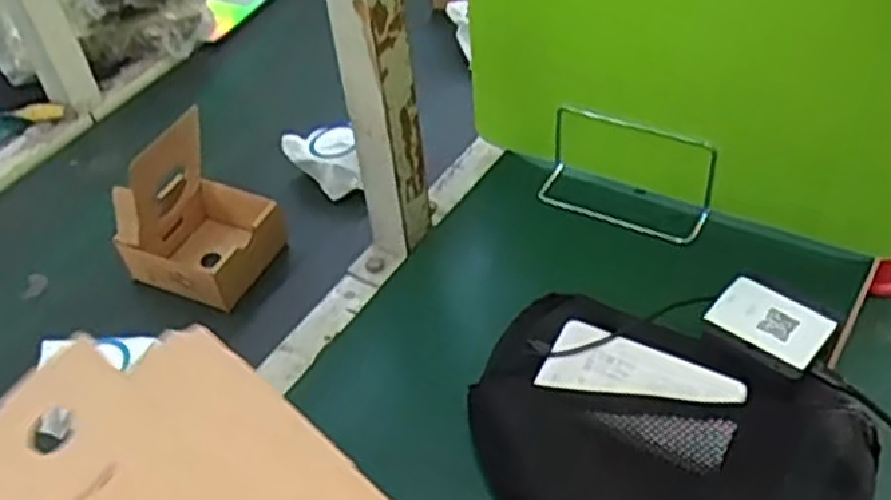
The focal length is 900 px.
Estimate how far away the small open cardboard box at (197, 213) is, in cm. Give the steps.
Endpoints: (134, 158), (251, 286)
Actual size ≈ 15.4 cm
Size in pixels = √((251 − 134)² + (286 − 158)²) = 173 px
Distance = focal length × actual size ÷ size in pixels = 900 × 15.4 ÷ 173 = 80.1 cm
